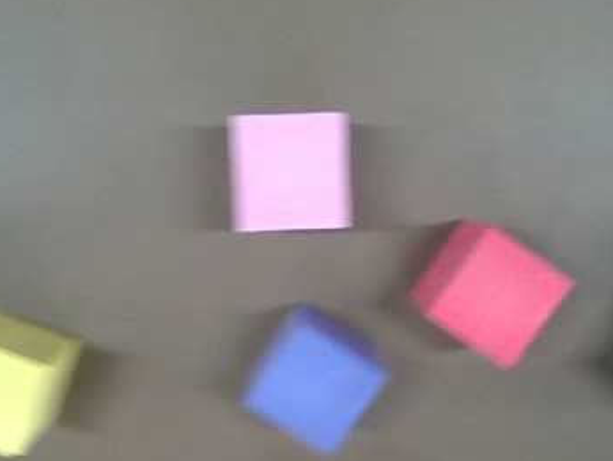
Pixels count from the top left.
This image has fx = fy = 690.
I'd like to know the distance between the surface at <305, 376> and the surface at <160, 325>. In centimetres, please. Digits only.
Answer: 11.3
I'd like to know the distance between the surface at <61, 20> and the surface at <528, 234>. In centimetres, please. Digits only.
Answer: 32.1
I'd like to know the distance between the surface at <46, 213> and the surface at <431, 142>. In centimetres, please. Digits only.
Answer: 24.9
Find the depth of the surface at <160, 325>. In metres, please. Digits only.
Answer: 0.447
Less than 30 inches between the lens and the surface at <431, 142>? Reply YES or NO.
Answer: YES
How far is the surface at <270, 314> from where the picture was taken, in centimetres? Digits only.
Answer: 44.9
